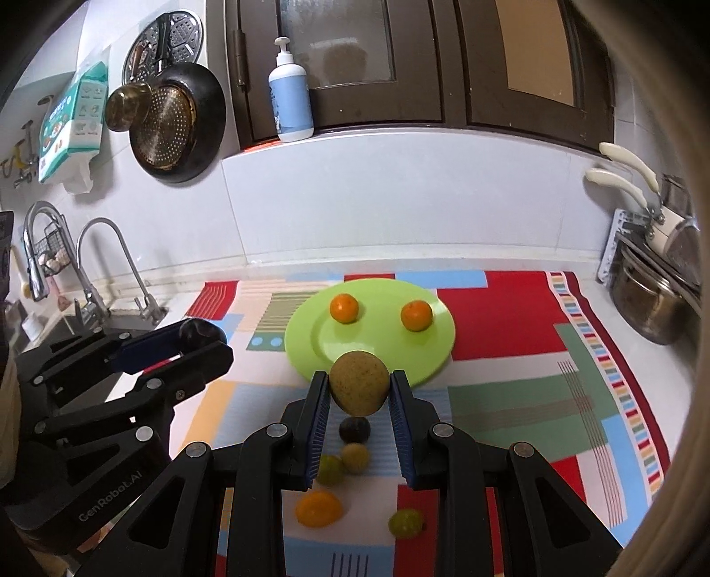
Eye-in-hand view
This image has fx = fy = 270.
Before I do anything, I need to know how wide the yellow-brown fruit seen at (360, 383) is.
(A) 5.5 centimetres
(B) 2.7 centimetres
(B) 2.7 centimetres

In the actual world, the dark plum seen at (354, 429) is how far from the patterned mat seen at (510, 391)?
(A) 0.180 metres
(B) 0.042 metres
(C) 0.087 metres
(A) 0.180 metres

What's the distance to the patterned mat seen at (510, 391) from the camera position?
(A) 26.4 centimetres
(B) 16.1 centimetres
(A) 26.4 centimetres

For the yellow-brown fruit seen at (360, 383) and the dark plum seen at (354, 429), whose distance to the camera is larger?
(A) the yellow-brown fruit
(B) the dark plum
(B) the dark plum

